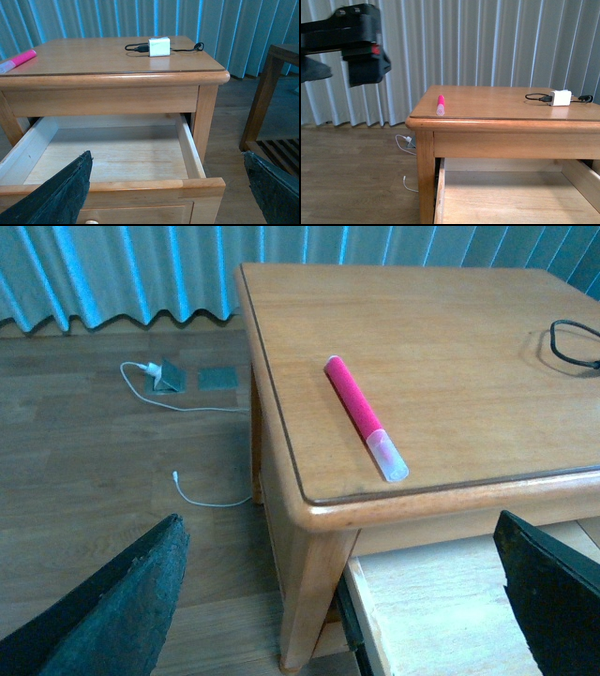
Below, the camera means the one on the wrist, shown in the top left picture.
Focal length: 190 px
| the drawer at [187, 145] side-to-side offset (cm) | right 6.7 |
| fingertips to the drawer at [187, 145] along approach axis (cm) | 21.9 |
